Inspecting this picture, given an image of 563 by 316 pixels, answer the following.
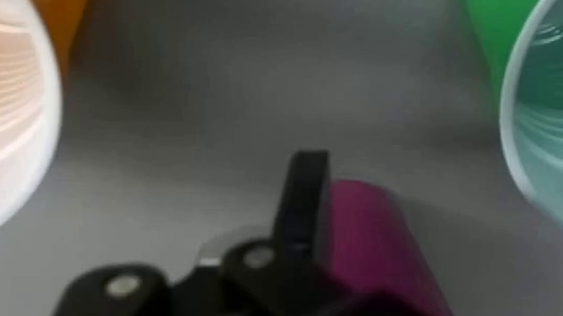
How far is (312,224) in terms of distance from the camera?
0.417ft

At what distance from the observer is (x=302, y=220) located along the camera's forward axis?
128mm

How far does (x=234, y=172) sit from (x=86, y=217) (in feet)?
0.20

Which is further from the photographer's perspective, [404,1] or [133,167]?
[133,167]

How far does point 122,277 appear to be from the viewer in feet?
0.37

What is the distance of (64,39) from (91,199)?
135 millimetres

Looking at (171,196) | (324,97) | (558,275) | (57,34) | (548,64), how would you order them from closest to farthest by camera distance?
(57,34)
(548,64)
(324,97)
(171,196)
(558,275)

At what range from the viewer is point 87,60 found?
0.30 meters

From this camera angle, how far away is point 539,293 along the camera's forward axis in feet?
1.16

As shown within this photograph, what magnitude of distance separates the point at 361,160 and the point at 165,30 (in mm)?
94

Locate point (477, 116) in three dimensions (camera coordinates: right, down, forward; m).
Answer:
(0.081, -0.017, 0.309)

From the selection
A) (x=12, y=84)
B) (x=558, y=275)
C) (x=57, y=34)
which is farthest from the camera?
(x=558, y=275)

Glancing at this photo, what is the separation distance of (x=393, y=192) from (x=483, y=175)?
4.0cm

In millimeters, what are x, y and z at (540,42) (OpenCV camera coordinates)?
(102, -45, 291)

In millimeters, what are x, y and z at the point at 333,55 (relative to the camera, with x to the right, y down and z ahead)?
(20, -40, 296)

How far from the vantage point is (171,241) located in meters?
0.34

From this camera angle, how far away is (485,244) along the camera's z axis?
0.34 m

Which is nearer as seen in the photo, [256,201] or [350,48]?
[350,48]

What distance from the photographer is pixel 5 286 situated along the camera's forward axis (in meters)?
0.34

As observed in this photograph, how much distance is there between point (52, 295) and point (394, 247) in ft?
0.51

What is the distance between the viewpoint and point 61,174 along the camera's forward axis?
1.050 feet

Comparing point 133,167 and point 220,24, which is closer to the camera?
point 220,24

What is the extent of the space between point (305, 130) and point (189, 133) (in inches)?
1.79
